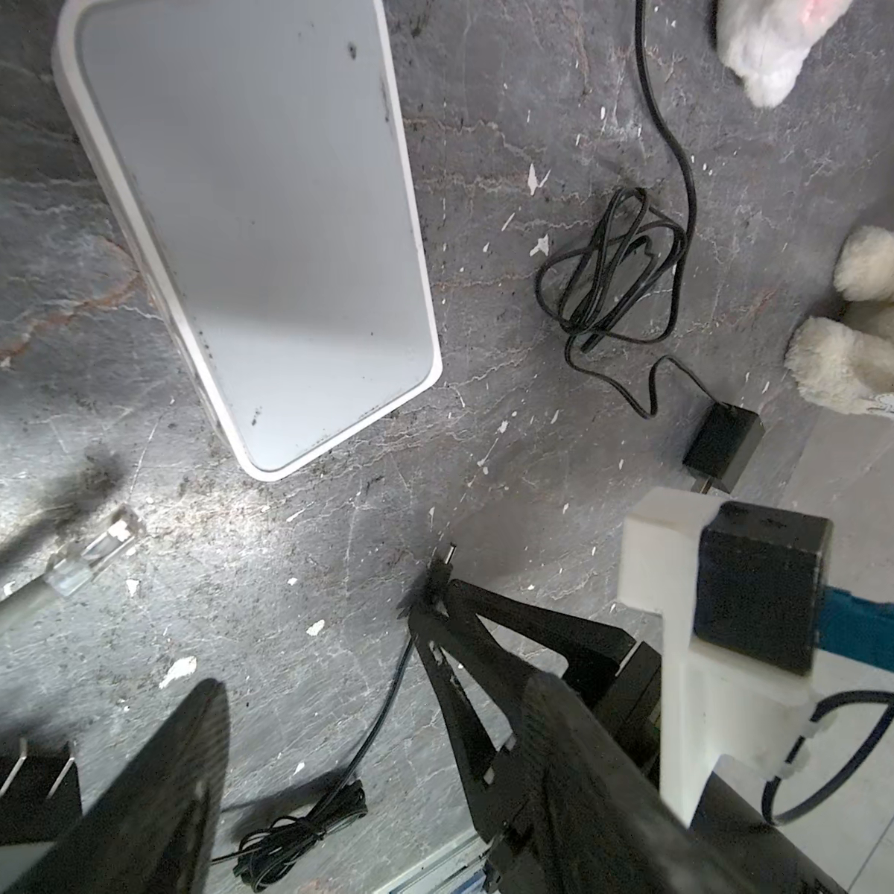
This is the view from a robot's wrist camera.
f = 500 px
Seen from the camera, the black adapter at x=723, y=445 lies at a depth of 33.7 cm.
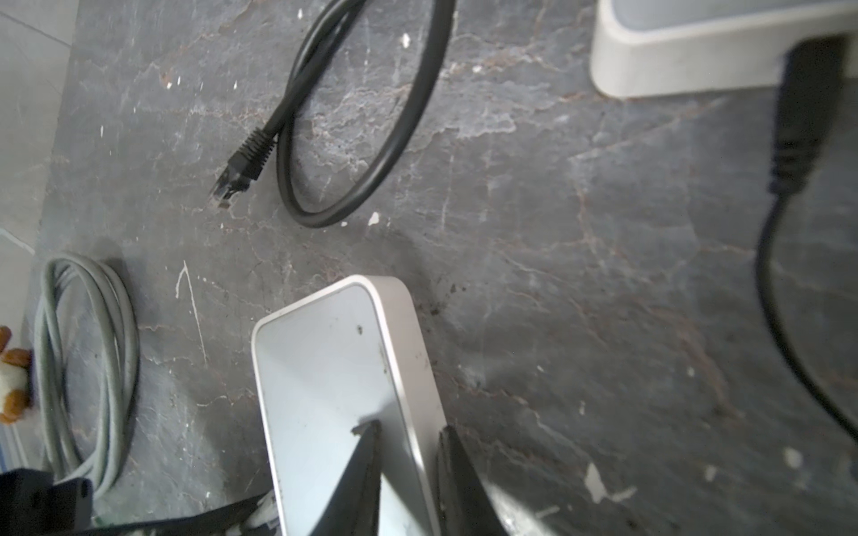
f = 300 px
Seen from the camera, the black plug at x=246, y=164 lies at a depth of 14.2 cm.
